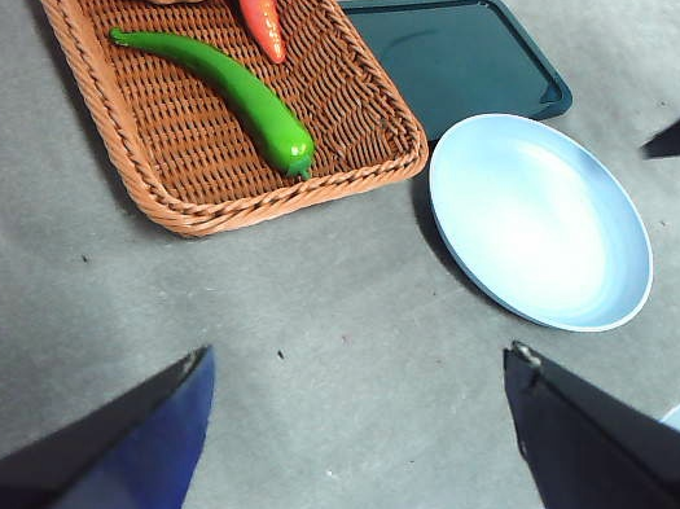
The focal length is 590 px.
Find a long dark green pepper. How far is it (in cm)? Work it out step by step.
Position in the image: (229, 88)
Endpoints: (149, 31), (312, 158)
Size in the image = sqrt((312 - 149)**2 + (158 - 31)**2) = 207 px
Physical size ~ 14.0 cm
Depth = focal length * physical size / size in the image = 590 * 14.0 / 207 = 39.9 cm
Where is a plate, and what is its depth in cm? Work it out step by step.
Position in the image: (540, 224)
Endpoints: (445, 131), (632, 318)
Size in the image = sqrt((632 - 445)**2 + (318 - 131)**2) = 264 px
Physical size ~ 19.6 cm
Depth = focal length * physical size / size in the image = 590 * 19.6 / 264 = 43.8 cm
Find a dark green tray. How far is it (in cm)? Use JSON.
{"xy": [456, 56], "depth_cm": 55.0}
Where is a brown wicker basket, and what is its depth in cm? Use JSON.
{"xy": [185, 210], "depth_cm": 30.1}
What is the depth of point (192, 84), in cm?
40.7
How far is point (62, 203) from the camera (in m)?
0.342
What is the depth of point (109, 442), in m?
0.087
